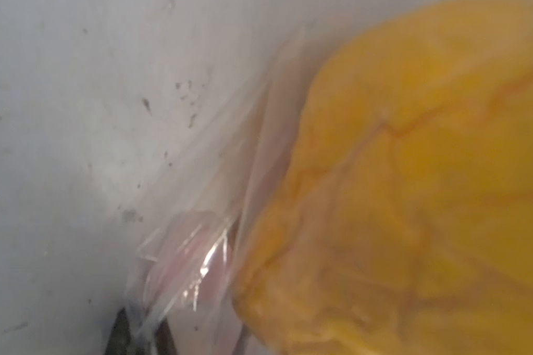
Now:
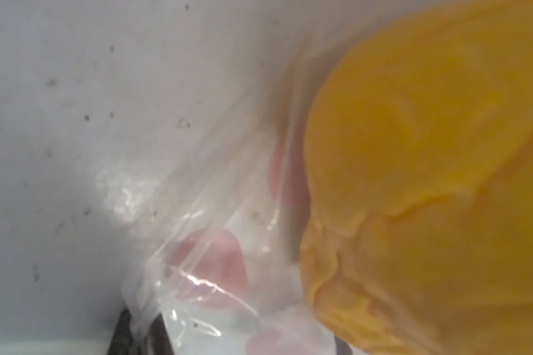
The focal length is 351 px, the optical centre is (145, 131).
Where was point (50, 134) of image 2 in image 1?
out of view
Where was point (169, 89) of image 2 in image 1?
out of view
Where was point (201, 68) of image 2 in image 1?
out of view
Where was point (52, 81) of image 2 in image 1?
out of view
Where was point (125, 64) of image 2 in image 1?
out of view
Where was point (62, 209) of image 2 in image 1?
out of view
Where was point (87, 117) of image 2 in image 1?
out of view
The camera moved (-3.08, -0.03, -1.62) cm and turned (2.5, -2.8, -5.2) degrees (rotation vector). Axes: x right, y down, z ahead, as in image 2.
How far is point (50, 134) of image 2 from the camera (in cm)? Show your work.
Match in image 1: out of view, so can't triangulate
Depth ≈ 6.7 cm
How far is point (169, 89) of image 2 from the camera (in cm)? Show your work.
Match in image 1: out of view, so can't triangulate
Depth ≈ 7.1 cm
